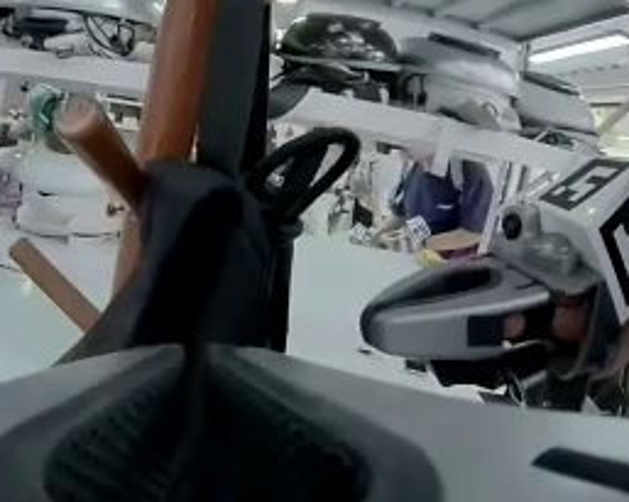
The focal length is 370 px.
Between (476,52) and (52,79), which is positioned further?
(476,52)

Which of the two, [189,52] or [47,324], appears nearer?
[189,52]

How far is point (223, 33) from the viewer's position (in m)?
0.13

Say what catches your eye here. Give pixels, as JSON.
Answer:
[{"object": "backpack", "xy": [197, 258]}]

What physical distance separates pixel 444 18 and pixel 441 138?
2.859 ft

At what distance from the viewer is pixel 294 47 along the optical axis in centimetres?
77.7

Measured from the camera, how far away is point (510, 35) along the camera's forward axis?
1.30 metres

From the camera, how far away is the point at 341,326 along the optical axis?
2.912 feet

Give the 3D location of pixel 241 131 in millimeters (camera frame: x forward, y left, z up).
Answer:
(133, 26, 45)

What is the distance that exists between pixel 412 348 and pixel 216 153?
165mm

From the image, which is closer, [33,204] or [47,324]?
[33,204]

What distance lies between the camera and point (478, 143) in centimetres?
70.5

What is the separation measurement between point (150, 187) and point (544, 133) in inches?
40.78

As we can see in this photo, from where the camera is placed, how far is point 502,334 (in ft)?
0.72

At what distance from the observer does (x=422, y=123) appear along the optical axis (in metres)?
0.68

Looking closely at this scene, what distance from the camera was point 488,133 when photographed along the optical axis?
705 millimetres

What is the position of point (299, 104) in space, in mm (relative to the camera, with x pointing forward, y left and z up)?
(615, 17, 253)

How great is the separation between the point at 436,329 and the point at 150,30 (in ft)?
3.03
